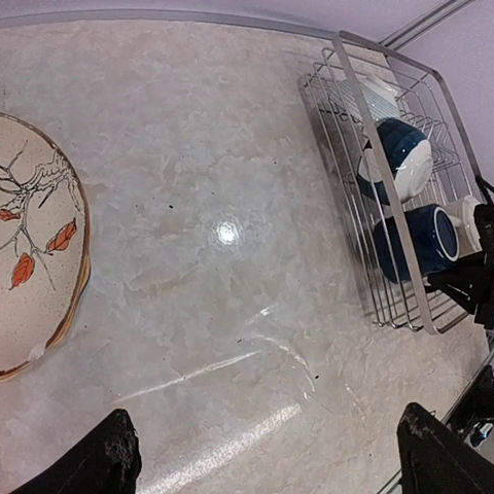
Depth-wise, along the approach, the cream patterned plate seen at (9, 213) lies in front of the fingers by 15.1 centimeters.
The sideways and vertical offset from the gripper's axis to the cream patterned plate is 18.7 centimeters to the left and 1.1 centimeters up.
